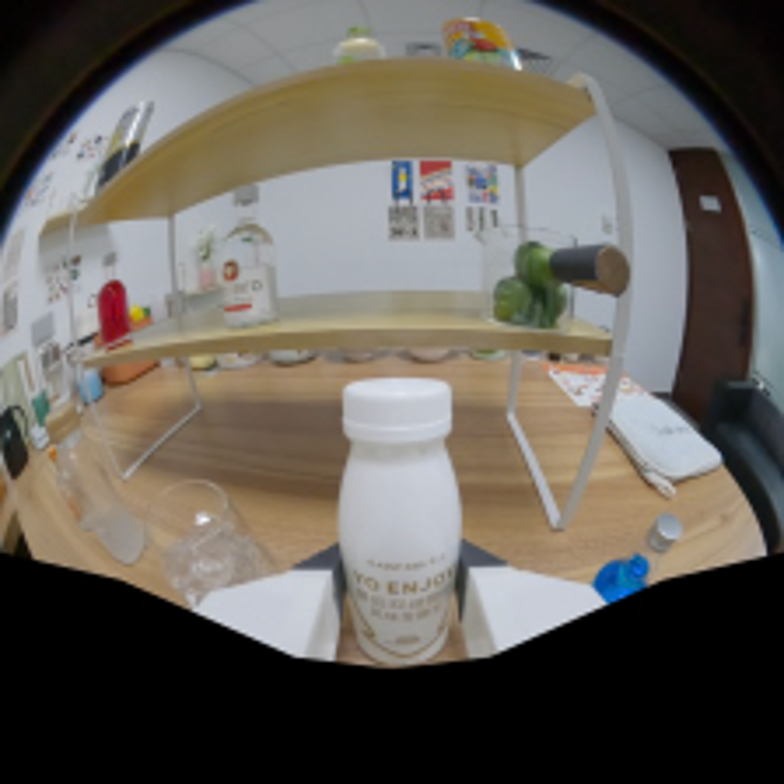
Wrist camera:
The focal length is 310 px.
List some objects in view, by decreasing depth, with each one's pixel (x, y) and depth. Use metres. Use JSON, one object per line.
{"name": "clear glass bottle", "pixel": [246, 257], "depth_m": 0.159}
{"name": "silver metal cap", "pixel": [250, 194], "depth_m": 0.151}
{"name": "green fruit", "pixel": [512, 295], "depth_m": 0.145}
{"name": "glass jar", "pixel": [519, 285], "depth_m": 0.141}
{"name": "green fruit", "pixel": [554, 295], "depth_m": 0.137}
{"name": "clear drinking glass", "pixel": [229, 540], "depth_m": 0.135}
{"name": "green fruit", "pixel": [537, 274], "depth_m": 0.134}

